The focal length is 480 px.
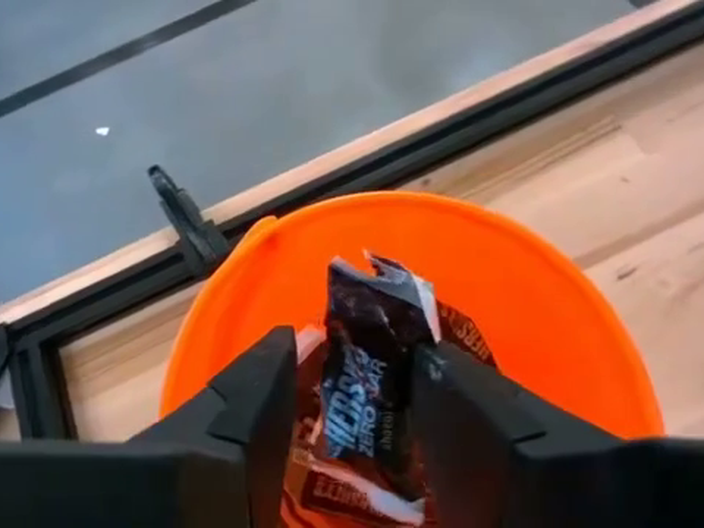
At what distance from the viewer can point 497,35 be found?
145.6 centimetres

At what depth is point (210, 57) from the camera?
1.51 m

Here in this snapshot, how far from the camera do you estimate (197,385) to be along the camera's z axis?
6.42 inches

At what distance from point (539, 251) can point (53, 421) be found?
253mm

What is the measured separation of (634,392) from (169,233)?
234mm

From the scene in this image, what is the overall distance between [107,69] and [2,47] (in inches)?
18.48

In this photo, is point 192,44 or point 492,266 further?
point 192,44

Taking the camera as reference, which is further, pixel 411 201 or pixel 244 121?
pixel 244 121

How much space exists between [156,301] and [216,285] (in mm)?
136

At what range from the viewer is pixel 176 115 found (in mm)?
1431

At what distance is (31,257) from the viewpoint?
128.4 centimetres

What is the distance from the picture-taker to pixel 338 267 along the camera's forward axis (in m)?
0.09

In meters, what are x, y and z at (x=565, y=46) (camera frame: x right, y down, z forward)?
(0.140, -0.143, 0.324)

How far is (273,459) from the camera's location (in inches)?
2.89

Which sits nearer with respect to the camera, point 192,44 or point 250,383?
point 250,383

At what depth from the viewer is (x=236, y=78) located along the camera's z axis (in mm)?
1468

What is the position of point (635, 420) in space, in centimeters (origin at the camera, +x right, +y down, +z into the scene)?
(8.0, 4.5, 14.1)

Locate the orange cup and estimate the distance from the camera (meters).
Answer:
[528, 317], 0.170 meters
